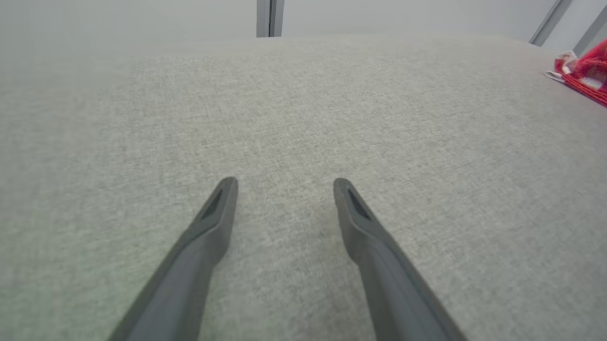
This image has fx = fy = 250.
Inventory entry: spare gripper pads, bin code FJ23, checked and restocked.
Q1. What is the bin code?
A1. FJ23

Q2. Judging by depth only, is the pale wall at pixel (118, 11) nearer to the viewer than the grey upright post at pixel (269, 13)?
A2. yes

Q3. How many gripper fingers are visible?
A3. Two fingers

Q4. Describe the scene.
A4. A wide, pale grey surface with a fine speckled texture fills most of the view, with a light wall or panels behind it. Two dark grey gripper fingers reach in from the bottom. A red and white item is partly visible at the upper right edge.

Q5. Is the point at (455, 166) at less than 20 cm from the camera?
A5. yes

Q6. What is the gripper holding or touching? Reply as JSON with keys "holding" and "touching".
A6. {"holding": null, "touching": null}

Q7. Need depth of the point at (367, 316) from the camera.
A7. around 8.8 cm

